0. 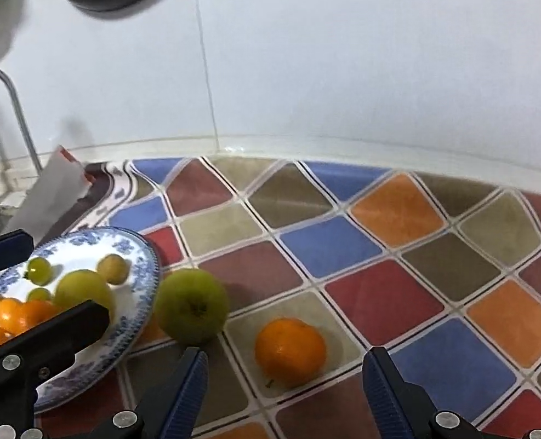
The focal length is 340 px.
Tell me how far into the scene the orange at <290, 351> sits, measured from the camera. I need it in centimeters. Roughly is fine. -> 17
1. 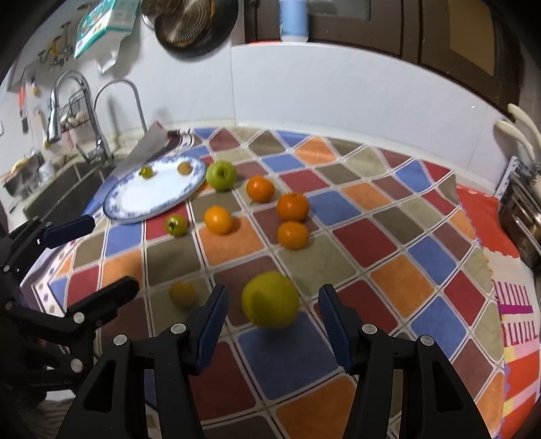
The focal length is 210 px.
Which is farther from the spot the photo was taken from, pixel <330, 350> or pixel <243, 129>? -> pixel <243, 129>
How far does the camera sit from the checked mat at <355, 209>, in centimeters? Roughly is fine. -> 29
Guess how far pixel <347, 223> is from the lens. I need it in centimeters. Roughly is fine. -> 27
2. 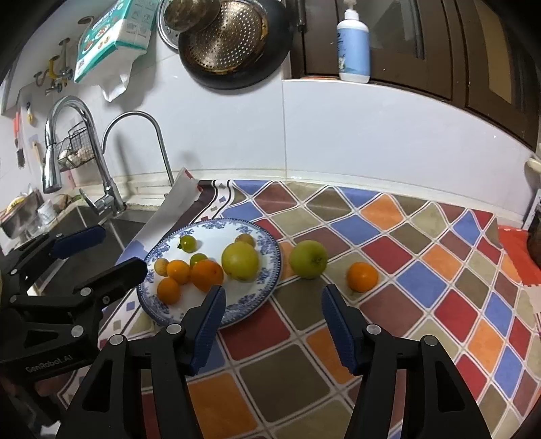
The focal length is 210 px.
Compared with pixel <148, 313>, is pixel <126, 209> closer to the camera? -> no
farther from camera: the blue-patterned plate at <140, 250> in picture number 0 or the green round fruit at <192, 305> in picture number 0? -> blue-patterned plate
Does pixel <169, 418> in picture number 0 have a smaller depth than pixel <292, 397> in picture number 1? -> yes
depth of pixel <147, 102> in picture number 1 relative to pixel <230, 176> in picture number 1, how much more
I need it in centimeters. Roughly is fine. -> 14
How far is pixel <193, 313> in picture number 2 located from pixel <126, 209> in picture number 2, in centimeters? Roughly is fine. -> 60
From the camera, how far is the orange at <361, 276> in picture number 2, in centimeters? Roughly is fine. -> 23
